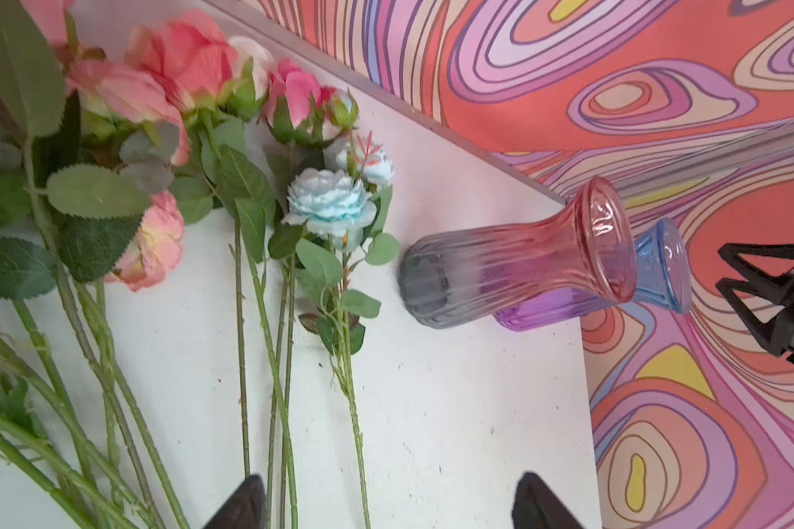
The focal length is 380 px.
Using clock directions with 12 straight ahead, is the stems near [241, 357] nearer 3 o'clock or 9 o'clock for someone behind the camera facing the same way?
9 o'clock

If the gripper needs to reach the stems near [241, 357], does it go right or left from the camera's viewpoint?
left

